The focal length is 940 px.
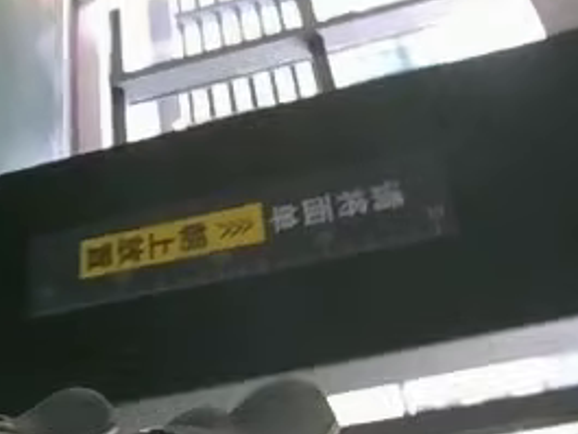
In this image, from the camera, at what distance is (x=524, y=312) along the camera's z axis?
46.4 centimetres

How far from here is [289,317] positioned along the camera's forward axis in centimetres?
47.1

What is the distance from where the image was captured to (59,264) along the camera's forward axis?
0.506 meters

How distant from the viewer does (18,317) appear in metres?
0.493

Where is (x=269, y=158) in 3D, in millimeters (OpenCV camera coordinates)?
(-13, -33, 527)

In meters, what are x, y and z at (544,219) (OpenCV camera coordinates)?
(0.118, 0.000, 0.490)

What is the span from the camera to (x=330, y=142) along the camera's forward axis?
528 mm

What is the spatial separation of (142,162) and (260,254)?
96mm

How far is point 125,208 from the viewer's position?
52.0cm

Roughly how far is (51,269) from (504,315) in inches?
9.07

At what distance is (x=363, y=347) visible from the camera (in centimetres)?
45.7

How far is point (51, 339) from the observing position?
48.4 cm

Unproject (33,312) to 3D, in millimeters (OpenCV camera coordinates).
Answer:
(-137, 52, 493)

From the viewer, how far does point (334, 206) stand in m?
0.503
